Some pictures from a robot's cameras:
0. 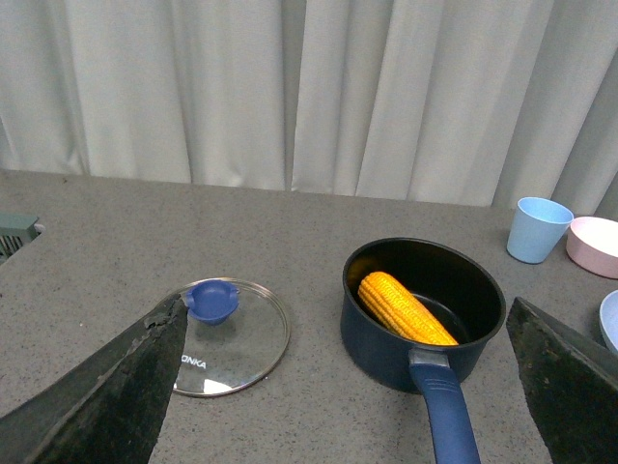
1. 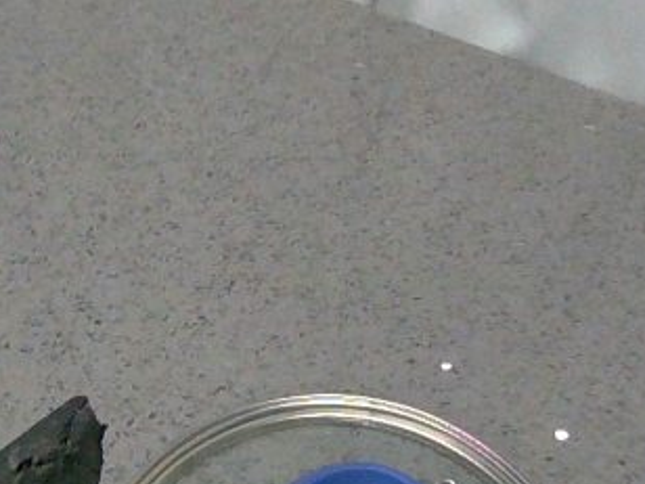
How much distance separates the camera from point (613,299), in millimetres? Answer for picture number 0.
499 millimeters
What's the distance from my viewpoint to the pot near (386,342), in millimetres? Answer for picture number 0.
344 millimeters
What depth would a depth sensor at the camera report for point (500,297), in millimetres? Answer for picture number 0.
392 millimeters
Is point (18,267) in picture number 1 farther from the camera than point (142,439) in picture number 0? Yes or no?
Yes
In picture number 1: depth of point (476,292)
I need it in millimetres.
366 millimeters
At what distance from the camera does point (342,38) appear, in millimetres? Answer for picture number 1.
505 millimeters
